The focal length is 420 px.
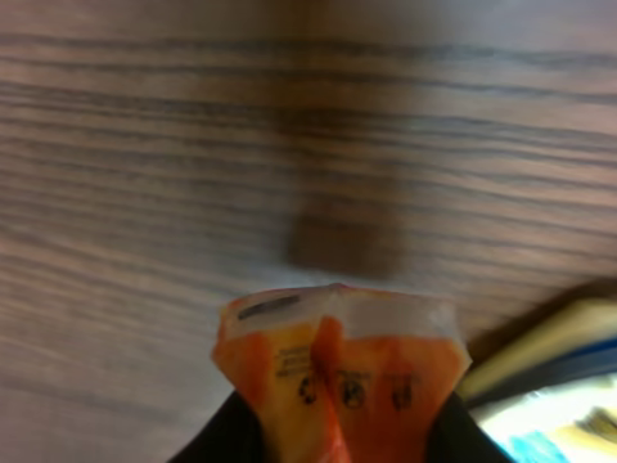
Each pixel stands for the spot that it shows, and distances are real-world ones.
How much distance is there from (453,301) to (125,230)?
11.0cm

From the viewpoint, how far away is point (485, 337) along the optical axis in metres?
0.141

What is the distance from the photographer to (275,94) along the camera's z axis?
113 mm

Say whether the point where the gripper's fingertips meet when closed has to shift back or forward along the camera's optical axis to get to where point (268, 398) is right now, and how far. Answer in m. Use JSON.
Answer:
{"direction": "back", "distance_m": 0.024}

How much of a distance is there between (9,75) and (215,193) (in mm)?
63

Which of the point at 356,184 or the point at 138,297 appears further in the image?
the point at 138,297

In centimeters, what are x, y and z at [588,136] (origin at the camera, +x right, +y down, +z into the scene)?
(7.6, -2.6, 10.9)

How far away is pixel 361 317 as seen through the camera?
7.9 cm

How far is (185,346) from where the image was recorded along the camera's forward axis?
0.517 feet

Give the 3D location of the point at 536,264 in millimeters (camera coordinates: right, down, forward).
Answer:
(72, 10, 127)

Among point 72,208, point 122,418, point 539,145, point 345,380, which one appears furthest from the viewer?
point 122,418

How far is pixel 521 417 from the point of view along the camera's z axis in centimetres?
12.0

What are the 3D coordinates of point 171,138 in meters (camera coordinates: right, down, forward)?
(-0.039, -0.027, 0.122)

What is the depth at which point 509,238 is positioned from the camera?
12.4 centimetres

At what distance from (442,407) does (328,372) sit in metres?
0.021

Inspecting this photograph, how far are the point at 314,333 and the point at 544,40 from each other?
9.1cm

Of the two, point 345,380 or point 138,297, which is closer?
point 345,380

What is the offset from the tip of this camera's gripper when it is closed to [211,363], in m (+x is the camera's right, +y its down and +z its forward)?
(-0.041, 0.016, 0.065)

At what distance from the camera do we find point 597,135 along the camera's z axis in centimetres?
10.8

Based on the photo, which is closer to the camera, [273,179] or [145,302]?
[273,179]

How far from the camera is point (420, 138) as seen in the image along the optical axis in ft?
0.374

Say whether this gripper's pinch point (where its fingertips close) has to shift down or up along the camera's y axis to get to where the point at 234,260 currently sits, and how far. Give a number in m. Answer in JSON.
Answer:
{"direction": "up", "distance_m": 0.024}

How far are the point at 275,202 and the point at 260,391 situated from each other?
0.066m

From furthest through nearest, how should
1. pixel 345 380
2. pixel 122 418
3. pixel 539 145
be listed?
pixel 122 418, pixel 539 145, pixel 345 380

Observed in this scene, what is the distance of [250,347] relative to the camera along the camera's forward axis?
0.252 ft

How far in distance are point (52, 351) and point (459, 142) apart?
0.166 metres

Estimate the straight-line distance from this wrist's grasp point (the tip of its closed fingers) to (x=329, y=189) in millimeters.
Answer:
54
